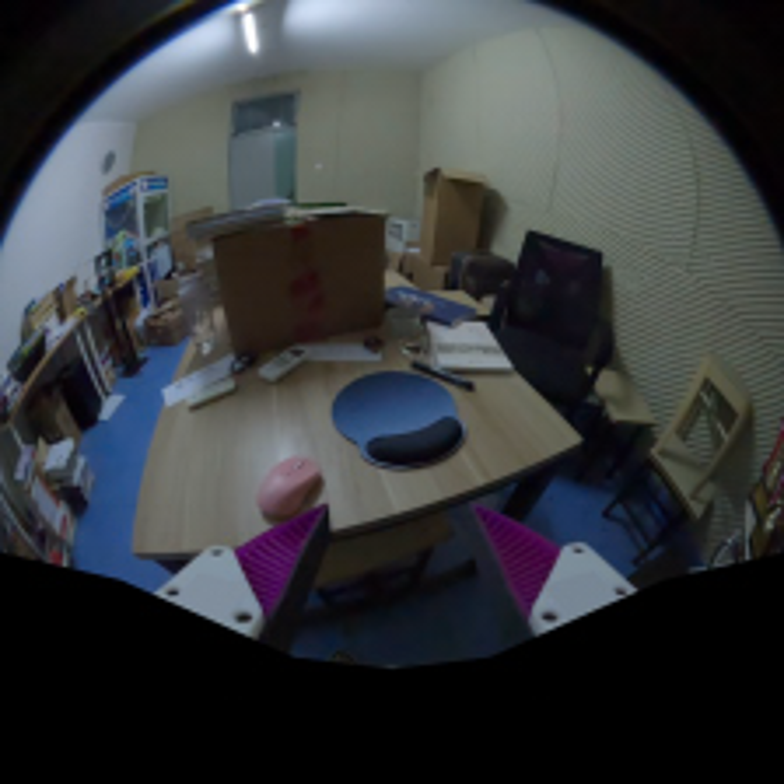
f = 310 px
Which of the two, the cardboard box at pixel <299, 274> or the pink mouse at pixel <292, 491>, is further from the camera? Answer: the cardboard box
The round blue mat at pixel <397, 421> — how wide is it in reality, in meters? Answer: roughly 0.218 m
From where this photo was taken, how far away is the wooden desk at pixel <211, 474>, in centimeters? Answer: roughly 42.0 cm
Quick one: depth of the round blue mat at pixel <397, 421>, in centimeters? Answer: roughly 52.9 cm
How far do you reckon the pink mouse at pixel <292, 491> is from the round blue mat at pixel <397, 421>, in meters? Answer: roughly 0.222 m
